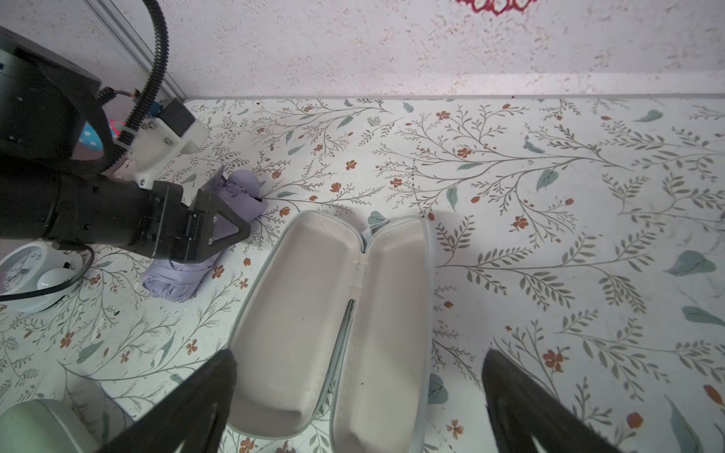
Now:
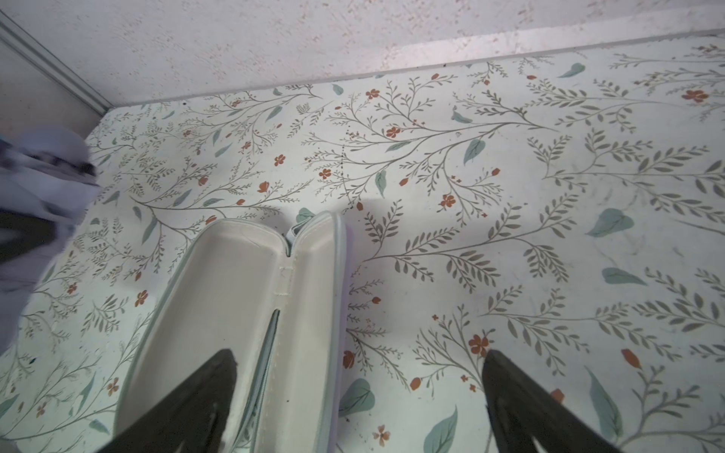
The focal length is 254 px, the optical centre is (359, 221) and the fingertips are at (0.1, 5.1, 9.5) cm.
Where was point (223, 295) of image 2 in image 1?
[304, 279]
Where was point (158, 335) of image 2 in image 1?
[251, 310]
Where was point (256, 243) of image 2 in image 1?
[333, 236]
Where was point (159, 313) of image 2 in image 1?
[254, 290]
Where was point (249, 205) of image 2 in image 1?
[321, 202]
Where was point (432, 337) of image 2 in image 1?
[505, 346]
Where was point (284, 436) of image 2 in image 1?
[358, 414]
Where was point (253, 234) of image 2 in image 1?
[331, 229]
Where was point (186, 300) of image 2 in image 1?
[276, 278]
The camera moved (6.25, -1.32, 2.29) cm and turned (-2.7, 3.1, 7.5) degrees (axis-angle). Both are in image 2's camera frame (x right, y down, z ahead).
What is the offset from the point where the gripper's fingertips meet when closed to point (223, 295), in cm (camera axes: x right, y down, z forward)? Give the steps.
In image 1: (304, 279)
Lens distortion: small
Without the rotation = (304, 279) rotated by (2.7, -3.1, -7.5) degrees = (297, 275)
Disparity in x = 297 - 223 = 74 px
Pixels from centre = 297 - 359 = -62 px
Depth = (focal length * move right - pixels from centre * move ahead) / disparity = (254 * 6.25 - (-62) * 2.29) / 74 = (1587.5 - (-141.98)) / 74 = 1729.48 / 74 = 23.4 cm
Right of the camera ~ -12.6 cm
Down from the camera ~ 6.3 cm
From the fingertips = (right, down, depth) - fingertips = (-12.6, 6.3, 23.4) - (0.1, 5.1, 9.5) = (-12.7, 1.2, 13.9) cm
Between the fingers? no
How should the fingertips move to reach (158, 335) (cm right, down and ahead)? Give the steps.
In image 1: (251, 310)
Lens distortion: small
Without the rotation = (251, 310) rotated by (2.7, -3.1, -7.5) degrees = (248, 313)
Disparity in x = 248 - 158 = 90 px
Pixels from centre = 248 - 359 = -111 px
Depth = (focal length * move right - pixels from centre * move ahead) / disparity = (254 * 6.25 - (-111) * 2.29) / 90 = (1587.5 - (-254.19)) / 90 = 1841.69 / 90 = 20.5 cm
Right of the camera ~ -16.3 cm
Down from the camera ~ 8.6 cm
From the fingertips = (right, down, depth) - fingertips = (-16.3, 8.6, 20.5) - (0.1, 5.1, 9.5) = (-16.4, 3.5, 11.0) cm
Between the fingers? no
